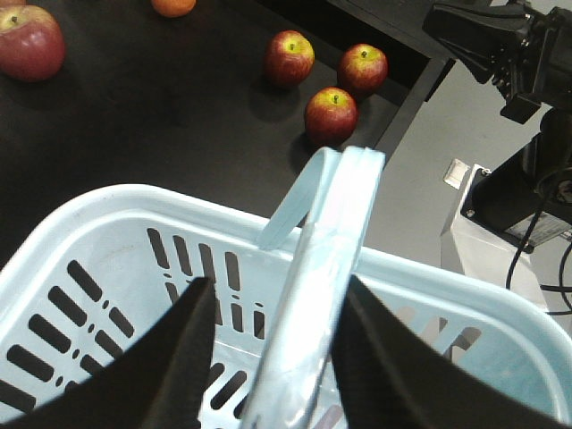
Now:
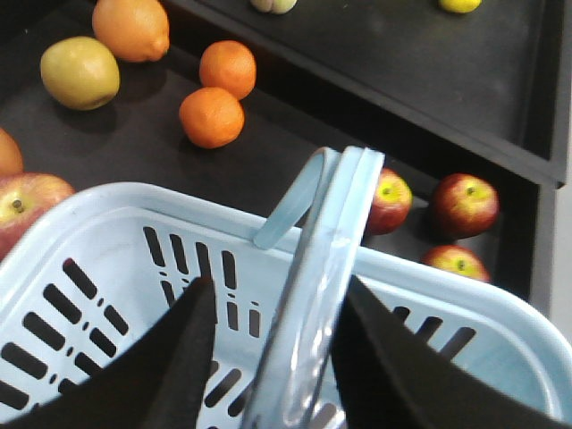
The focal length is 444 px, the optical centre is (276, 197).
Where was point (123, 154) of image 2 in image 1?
[103, 17]
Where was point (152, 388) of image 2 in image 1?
on the gripper
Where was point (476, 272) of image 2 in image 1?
[348, 104]
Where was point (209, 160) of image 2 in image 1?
[170, 28]
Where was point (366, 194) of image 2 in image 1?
moved
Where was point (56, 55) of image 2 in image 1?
out of view
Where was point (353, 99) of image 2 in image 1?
out of view
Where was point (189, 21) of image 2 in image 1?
out of view
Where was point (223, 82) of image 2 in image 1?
out of view
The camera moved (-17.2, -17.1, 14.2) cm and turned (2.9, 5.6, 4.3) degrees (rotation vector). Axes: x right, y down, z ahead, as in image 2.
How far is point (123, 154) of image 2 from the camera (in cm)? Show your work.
In image 1: (103, 17)
Lens distortion: small
With the camera's turn undone = (103, 17) rotated by (-2.9, -5.6, -4.3) degrees = (42, 51)
Disparity in y = 51 - 154 = -103 px
Pixels from centre = 51 - 197 = -146 px
Depth = (focal length · move down - pixels from centre · move ahead) / disparity = (444 · (-17.1) - (-146) · 14.2) / (-103) = (-7592.4 - (-2073.2)) / (-103) = -5519.2 / (-103) = 53.6 cm
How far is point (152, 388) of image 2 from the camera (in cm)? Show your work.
In image 1: it moves with the camera, so can't triangulate
Depth ≈ 6.8 cm
